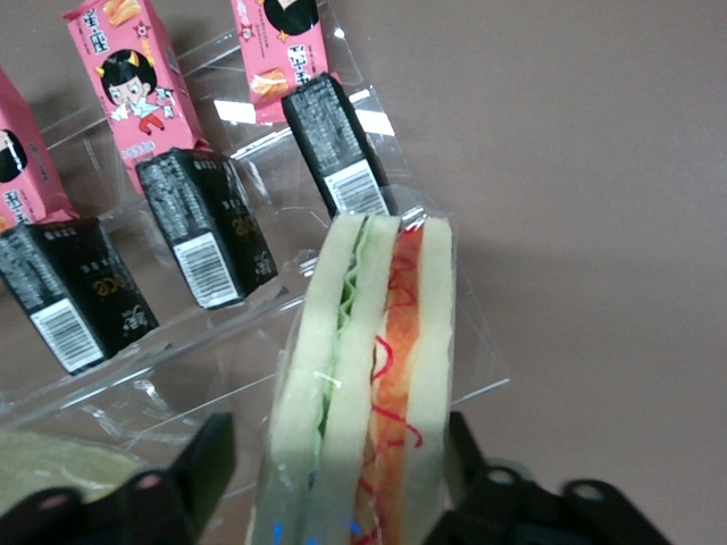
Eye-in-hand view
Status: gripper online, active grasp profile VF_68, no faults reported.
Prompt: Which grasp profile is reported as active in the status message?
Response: VF_68

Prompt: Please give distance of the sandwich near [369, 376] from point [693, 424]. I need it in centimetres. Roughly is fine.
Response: 35

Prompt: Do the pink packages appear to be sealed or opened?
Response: Sealed

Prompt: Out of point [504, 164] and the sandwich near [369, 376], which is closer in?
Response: sandwich near [369, 376]

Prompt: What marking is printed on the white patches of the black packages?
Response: A barcode

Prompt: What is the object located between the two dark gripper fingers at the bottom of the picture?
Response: It is a sandwich in clear wrapping.

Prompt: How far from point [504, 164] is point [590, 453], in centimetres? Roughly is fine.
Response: 25

